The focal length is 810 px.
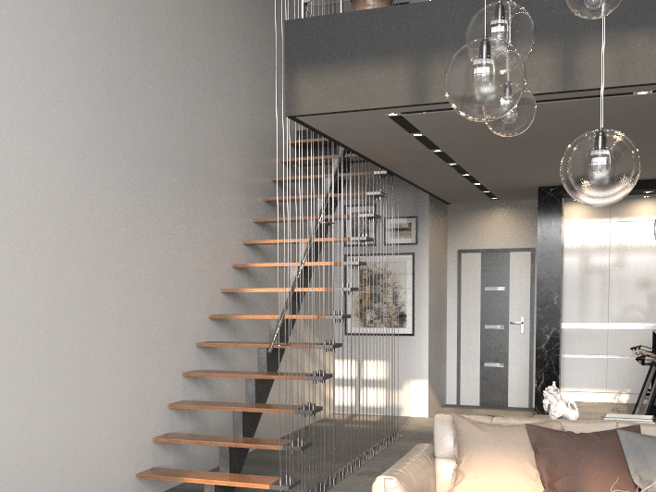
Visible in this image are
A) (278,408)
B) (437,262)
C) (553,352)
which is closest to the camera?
(278,408)

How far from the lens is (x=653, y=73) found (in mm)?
4692

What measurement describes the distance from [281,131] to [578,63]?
13.7 feet

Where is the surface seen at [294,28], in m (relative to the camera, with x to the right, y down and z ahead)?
(-0.22, -1.37, 5.39)

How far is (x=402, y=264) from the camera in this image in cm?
978

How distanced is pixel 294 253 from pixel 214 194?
1.96 metres

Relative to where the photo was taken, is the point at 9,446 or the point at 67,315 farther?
the point at 67,315

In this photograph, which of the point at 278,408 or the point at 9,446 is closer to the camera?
the point at 9,446

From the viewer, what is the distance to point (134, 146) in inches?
230

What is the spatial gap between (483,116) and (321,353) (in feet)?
23.9

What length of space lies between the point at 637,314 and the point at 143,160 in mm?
5842

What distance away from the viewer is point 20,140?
468 centimetres

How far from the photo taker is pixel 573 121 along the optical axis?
224 inches

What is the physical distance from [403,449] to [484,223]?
404 centimetres

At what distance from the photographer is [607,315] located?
9.15 metres

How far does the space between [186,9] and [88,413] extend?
3.34 m

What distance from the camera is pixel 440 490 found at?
441 cm

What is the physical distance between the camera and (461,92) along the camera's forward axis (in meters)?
2.43

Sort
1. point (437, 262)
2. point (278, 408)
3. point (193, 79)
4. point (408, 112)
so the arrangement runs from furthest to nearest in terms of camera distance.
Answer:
point (437, 262)
point (193, 79)
point (278, 408)
point (408, 112)

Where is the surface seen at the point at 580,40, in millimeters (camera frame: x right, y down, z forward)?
(1419, -1141, 4828)

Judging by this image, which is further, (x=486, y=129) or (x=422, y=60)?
(x=486, y=129)

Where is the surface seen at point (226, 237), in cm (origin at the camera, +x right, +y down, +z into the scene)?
(-90, -7, 719)

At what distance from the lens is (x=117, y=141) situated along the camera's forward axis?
18.5 ft
